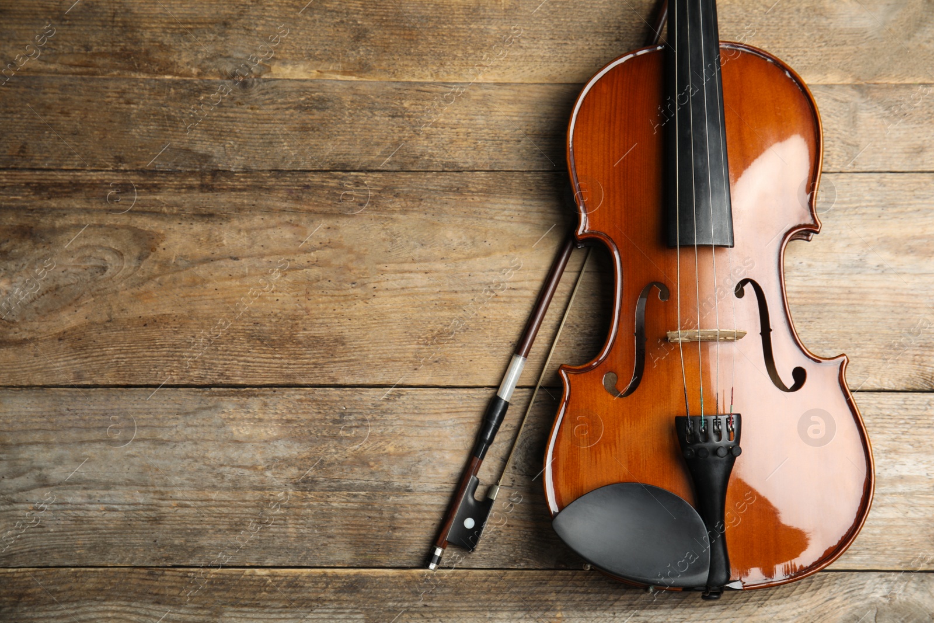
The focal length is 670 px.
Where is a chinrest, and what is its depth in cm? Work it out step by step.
Position in the image: (638, 534)
Edges: (558, 514), (709, 557)
Apparent size = √((709 − 558)² + (557 − 514)²) = 157 px
Actual size ≈ 10.0 cm
Distance from the camera = focal length × actual size / apparent size = 670 × 10.0 / 157 = 42.7 cm
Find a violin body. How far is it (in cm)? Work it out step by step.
Position in the image: (704, 297)
Edges: (659, 47), (756, 585)
Apparent size = √((756 − 659)² + (585 − 47)²) = 547 px
Actual size ≈ 35.6 cm
Distance from the camera = focal length × actual size / apparent size = 670 × 35.6 / 547 = 43.6 cm
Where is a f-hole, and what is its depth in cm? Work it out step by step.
Position in the image: (639, 344)
Edges: (619, 397), (657, 281)
Apparent size = √((657 − 619)² + (397 − 281)²) = 122 px
Actual size ≈ 8.0 cm
Distance from the camera = focal length × actual size / apparent size = 670 × 8.0 / 122 = 43.9 cm
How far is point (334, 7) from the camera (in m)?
0.528
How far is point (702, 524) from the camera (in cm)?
41.5
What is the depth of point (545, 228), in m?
0.512
